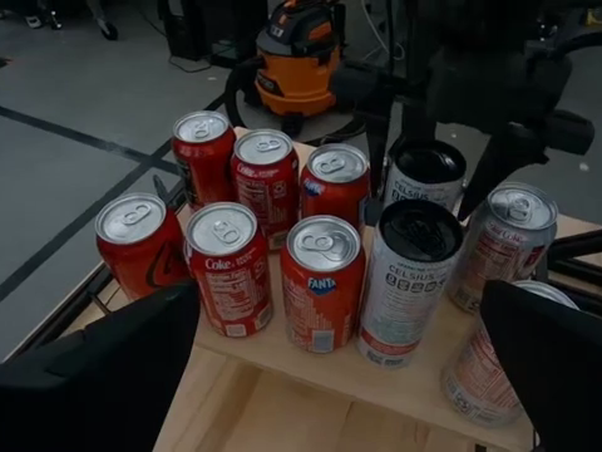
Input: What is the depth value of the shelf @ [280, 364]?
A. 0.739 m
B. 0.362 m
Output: B
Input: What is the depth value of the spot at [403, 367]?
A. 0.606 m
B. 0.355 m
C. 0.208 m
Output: B
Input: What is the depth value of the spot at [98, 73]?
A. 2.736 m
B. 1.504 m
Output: A
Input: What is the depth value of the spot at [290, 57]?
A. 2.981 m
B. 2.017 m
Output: B
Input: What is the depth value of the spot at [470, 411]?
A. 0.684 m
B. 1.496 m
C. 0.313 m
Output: C
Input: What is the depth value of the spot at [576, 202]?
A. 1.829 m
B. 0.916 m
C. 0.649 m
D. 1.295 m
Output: A
